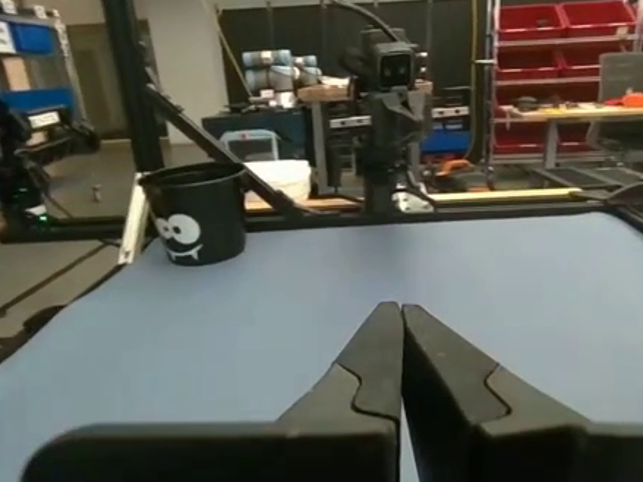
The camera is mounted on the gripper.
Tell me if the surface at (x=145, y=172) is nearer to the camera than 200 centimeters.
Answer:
Yep.
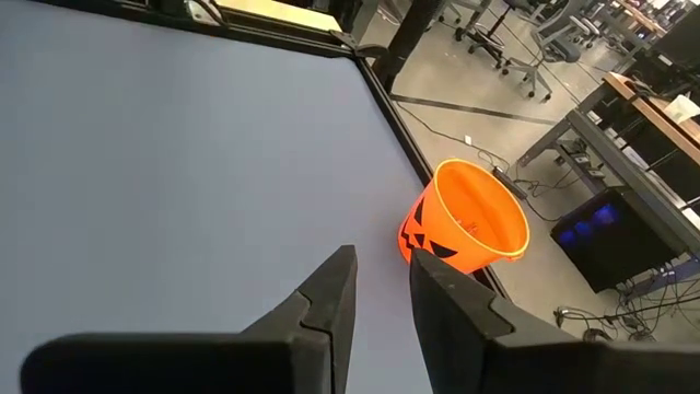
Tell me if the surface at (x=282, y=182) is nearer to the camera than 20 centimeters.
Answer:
Nope.
